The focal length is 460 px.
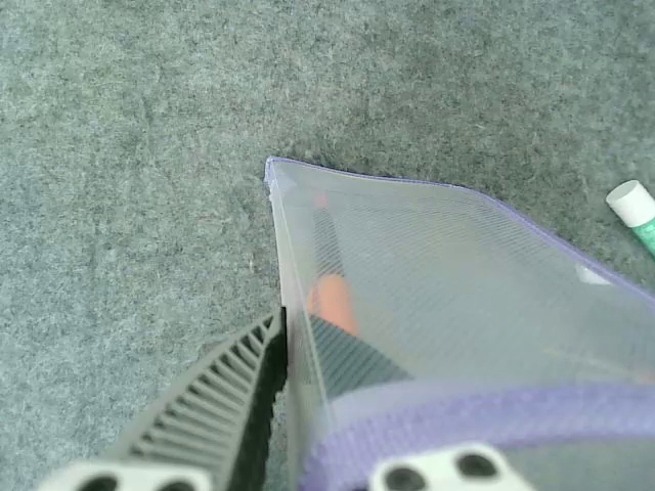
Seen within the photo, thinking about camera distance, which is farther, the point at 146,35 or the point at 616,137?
the point at 616,137

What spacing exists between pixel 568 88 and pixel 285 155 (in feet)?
0.585

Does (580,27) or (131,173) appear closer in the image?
(131,173)

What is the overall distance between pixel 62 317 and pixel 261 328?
187 millimetres

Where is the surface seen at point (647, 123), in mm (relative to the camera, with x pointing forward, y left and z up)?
(290, -202, 77)

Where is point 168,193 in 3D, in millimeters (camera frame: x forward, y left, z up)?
(261, 88, 30)

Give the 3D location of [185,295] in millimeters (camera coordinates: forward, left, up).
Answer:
(265, 80, -28)

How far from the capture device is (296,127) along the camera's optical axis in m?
0.267

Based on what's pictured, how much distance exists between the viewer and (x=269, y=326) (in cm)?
12.8

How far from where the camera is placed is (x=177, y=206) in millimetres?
261

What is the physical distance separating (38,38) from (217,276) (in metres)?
0.161

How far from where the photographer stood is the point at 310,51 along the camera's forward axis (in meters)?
0.266

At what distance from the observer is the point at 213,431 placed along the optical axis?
85mm

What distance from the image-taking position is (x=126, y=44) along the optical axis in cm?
25.5

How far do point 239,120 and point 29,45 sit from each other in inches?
4.67

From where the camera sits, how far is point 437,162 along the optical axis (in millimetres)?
277

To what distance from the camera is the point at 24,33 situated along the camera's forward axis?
24.9 centimetres

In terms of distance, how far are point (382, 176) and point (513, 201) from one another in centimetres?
8.2

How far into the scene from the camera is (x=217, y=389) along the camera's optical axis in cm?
9.6

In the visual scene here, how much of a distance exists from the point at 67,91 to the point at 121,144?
40 mm

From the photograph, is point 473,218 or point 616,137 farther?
point 616,137
